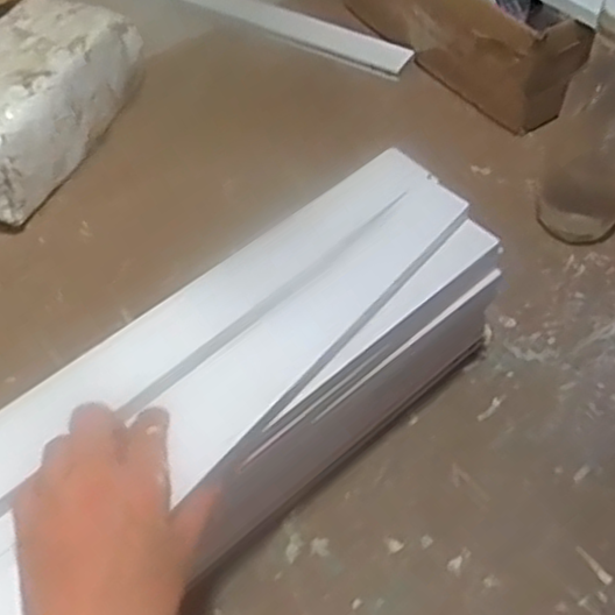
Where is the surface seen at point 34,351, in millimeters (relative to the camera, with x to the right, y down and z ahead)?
(-229, 36, 706)

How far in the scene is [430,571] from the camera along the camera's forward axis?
22.11 inches

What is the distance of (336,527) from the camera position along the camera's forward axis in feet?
1.921

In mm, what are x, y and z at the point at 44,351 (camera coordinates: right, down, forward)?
(-220, 36, 705)

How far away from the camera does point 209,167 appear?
2.821 feet

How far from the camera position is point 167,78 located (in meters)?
0.911

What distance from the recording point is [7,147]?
0.727 meters

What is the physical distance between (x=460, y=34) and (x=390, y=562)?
1.741 feet

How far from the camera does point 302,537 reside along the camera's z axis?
0.585 metres

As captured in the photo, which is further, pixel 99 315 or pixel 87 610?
pixel 99 315

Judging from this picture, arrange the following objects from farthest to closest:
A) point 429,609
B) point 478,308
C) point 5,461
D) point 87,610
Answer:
point 478,308 → point 429,609 → point 5,461 → point 87,610

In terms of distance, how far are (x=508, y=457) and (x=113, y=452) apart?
0.316 meters

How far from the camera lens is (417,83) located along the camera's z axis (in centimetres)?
88.1

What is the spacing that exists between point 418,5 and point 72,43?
14.09 inches

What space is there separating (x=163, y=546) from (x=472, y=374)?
32.7cm

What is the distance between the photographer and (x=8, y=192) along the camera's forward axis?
2.445 ft

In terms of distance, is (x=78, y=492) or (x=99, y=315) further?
(x=99, y=315)

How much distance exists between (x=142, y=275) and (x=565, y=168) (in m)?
0.394

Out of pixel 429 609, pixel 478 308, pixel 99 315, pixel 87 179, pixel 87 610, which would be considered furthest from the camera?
pixel 87 179

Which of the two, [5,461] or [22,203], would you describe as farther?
[22,203]

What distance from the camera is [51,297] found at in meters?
0.741

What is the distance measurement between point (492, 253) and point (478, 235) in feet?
0.052

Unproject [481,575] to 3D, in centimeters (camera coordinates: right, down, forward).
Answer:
(11.9, 18.3, 55.5)
